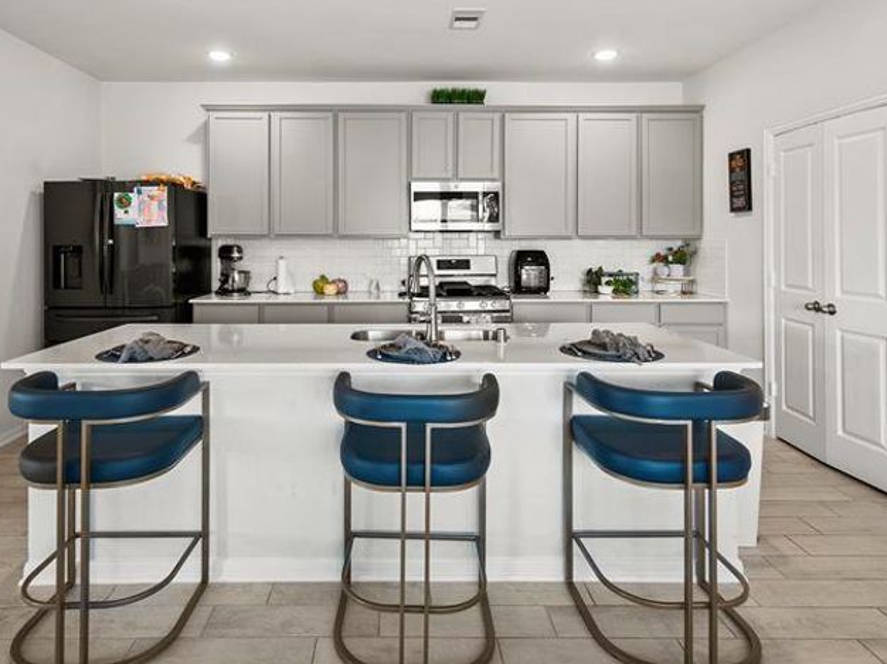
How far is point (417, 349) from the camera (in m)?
2.244
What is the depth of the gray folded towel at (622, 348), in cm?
229.9
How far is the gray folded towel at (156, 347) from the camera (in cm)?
228.5
